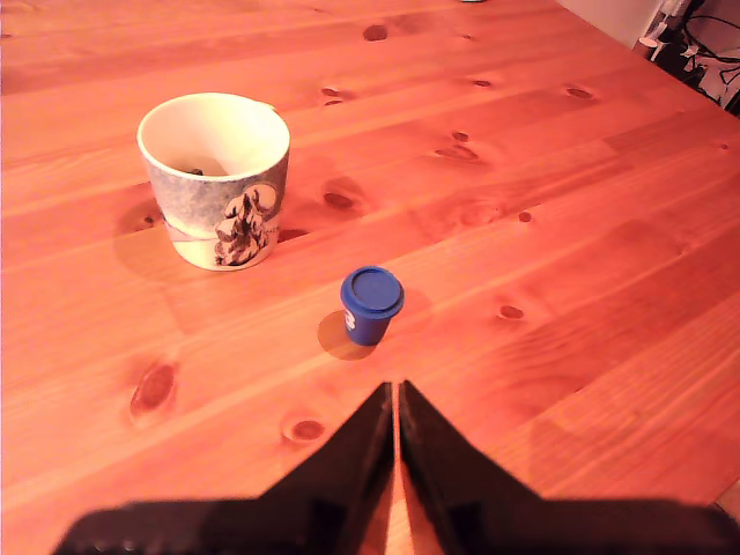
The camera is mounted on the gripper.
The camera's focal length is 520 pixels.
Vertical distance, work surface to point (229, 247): 2.5 cm.
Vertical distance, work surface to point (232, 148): 4.7 cm.
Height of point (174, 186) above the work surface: 7.0 cm.
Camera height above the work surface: 26.5 cm.
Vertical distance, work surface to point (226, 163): 3.5 cm.
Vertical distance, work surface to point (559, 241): 0.0 cm.
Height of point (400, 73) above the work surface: 0.0 cm.
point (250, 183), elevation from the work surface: 7.4 cm.
